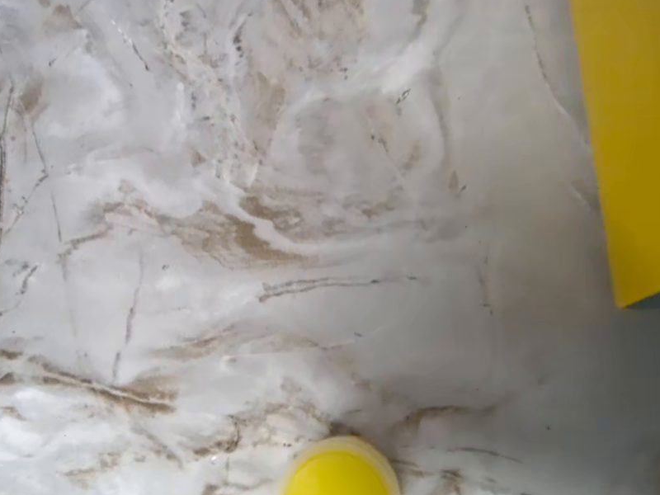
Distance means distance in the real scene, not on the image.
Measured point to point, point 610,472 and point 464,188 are 0.095 m apart.
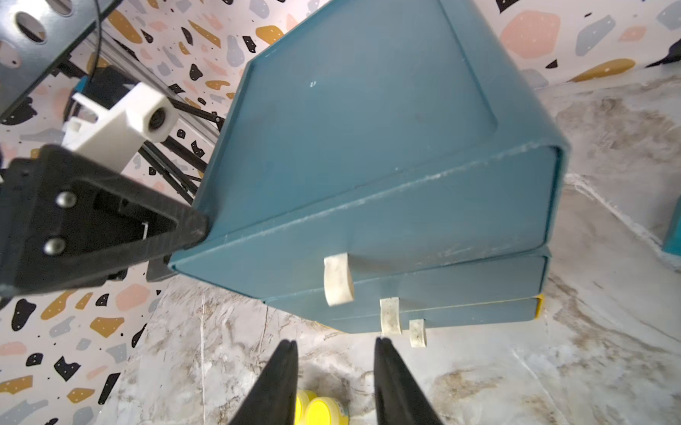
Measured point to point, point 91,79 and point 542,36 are 0.452 m apart.
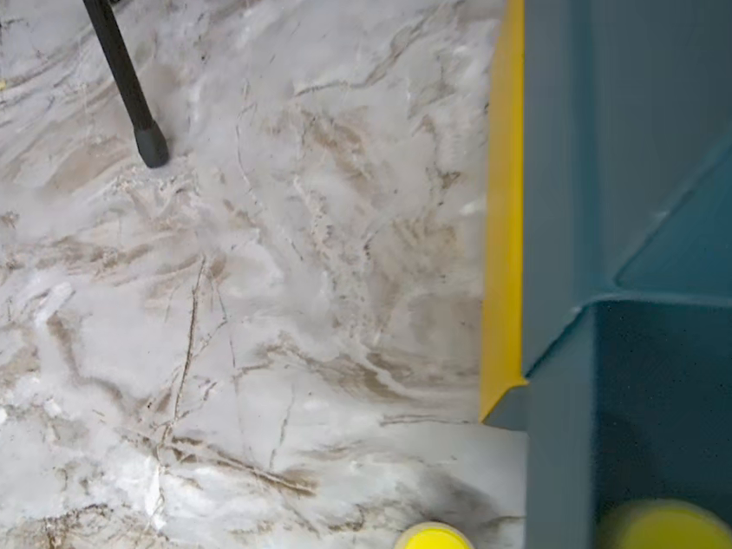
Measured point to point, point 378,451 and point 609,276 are 0.164 m apart.
